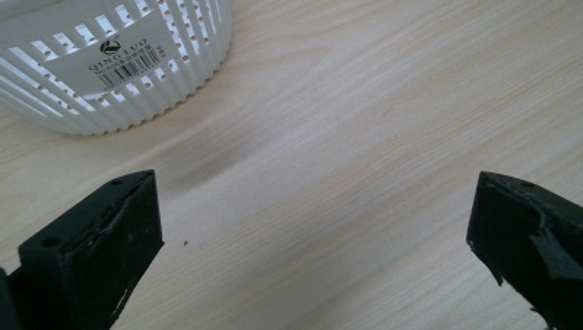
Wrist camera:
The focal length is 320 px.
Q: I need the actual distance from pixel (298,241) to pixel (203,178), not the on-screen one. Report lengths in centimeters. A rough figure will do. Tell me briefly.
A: Taking depth into account, pixel (298,241) and pixel (203,178) are 6 cm apart.
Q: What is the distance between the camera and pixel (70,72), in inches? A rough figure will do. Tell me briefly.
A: Along the camera's viewing axis, pixel (70,72) is 5 in out.
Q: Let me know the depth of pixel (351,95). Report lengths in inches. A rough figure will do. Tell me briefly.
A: Looking through the camera, pixel (351,95) is about 8 in away.
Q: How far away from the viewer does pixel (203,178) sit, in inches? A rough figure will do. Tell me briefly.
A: The depth of pixel (203,178) is 7 in.
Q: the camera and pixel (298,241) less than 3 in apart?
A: no
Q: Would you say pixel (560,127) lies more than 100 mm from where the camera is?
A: yes
